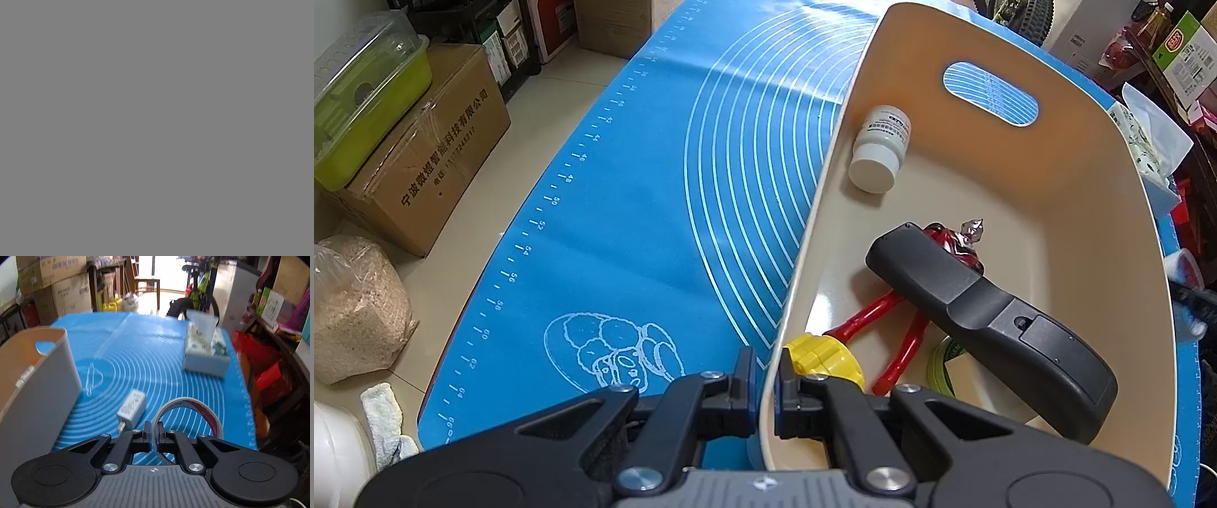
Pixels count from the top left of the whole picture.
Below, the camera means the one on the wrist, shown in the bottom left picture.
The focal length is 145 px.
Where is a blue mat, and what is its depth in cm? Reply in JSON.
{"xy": [145, 357], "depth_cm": 31.5}
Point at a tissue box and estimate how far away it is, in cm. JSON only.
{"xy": [206, 355], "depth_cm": 25.3}
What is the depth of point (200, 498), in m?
0.039
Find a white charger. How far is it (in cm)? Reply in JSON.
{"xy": [132, 408], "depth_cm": 19.1}
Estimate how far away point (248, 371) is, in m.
0.506
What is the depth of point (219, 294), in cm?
119.9
